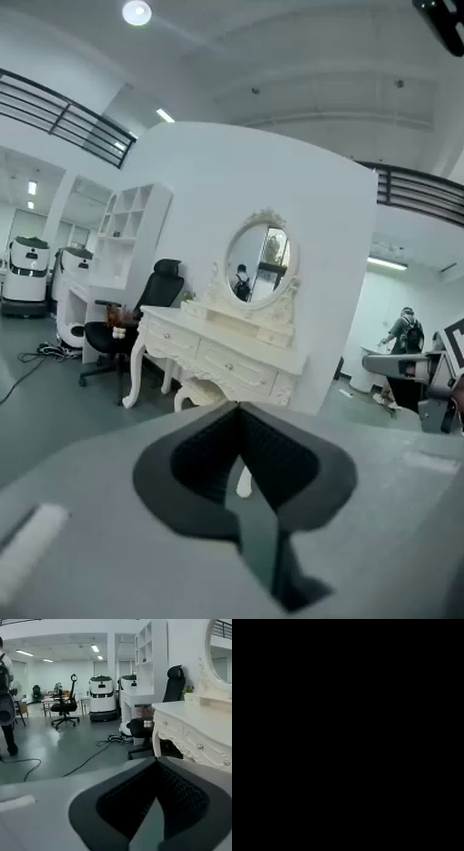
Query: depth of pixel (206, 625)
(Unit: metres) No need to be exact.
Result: 0.7
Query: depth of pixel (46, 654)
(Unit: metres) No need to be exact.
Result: 4.9
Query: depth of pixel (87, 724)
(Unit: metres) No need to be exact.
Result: 3.2
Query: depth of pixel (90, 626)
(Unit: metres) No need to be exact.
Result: 3.2
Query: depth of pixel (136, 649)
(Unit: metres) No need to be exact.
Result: 2.3
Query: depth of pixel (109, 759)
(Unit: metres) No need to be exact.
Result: 1.8
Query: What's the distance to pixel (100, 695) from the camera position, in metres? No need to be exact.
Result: 3.2
